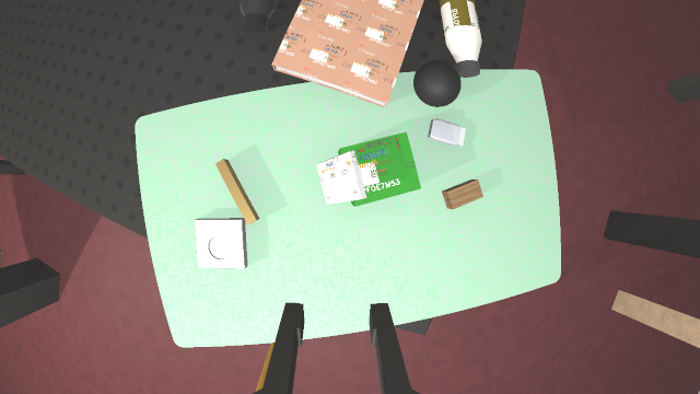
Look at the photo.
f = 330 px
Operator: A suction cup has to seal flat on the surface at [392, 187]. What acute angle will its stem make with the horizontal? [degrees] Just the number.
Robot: 90
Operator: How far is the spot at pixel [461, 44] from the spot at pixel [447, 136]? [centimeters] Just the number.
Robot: 11
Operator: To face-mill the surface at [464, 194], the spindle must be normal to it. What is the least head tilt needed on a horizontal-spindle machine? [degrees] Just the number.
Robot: 90
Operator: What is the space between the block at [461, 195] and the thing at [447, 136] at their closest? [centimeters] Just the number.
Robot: 4
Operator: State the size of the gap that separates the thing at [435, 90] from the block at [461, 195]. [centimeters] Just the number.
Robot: 10
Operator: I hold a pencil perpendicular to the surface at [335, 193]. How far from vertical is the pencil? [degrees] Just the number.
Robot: 61
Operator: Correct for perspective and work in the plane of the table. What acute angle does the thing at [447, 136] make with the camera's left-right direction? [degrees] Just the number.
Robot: 13
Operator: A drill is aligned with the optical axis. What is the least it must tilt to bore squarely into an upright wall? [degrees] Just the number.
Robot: 85
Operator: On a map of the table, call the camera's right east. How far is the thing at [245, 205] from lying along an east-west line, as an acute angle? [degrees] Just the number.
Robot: 61
